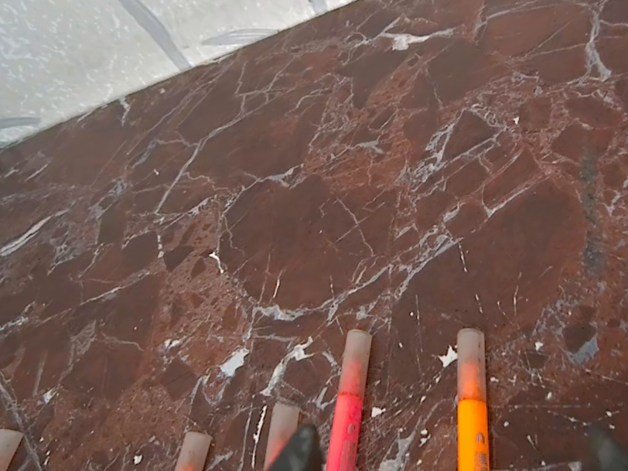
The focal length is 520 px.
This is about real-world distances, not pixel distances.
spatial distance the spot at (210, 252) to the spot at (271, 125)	13 centimeters.
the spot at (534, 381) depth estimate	27 centimeters.
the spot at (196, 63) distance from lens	72 centimeters.
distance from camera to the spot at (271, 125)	52 centimeters.
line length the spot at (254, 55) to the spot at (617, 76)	41 centimeters.
